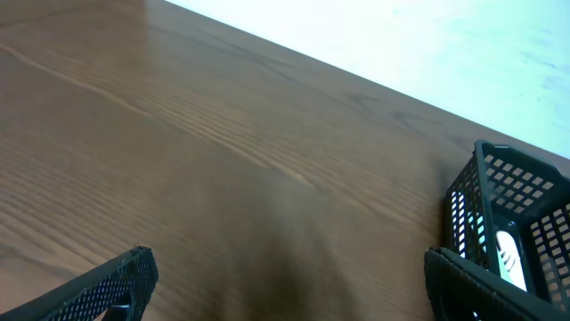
From the fingertips, how far forward (along the gripper axis) is the black container seen at (x=508, y=195)?
[A] 14.4cm [B] 8.7cm [C] 23.9cm [D] 5.2cm
C

How big is the sideways gap from the hand to the black container seen at (x=508, y=195), and which way?
[A] left 28.2cm [B] right 28.2cm
B

